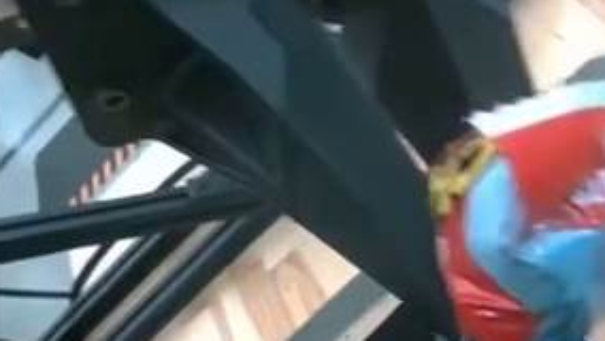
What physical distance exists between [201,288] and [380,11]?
41.8cm

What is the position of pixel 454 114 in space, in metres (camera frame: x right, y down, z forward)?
(0.023, -0.008, 0.102)

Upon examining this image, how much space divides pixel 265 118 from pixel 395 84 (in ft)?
0.107

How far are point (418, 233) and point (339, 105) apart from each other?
0.019 metres

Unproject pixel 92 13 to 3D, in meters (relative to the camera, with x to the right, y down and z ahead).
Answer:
(-0.029, -0.022, 0.106)

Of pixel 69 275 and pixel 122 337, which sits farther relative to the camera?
pixel 69 275

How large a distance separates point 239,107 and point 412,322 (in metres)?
0.043

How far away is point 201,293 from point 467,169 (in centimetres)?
46.0

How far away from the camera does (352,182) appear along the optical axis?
0.090m

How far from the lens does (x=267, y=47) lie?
92mm

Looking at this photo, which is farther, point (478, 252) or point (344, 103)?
point (344, 103)

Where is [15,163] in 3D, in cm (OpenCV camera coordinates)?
(-108.6, -2.3, 283.9)

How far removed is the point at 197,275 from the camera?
508 millimetres

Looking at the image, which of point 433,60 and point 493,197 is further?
point 433,60

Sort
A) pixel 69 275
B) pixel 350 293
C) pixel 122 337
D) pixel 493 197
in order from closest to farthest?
pixel 493 197, pixel 350 293, pixel 122 337, pixel 69 275

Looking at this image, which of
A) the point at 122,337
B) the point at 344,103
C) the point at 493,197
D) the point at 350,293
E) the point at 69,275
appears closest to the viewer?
the point at 493,197

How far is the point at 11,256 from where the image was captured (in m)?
0.437

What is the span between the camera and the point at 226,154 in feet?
0.388

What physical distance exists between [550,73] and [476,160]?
0.349 meters

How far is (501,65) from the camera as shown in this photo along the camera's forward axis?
95 millimetres

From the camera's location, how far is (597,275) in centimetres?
6.8

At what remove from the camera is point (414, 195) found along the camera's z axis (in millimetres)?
88

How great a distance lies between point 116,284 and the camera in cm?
54.9
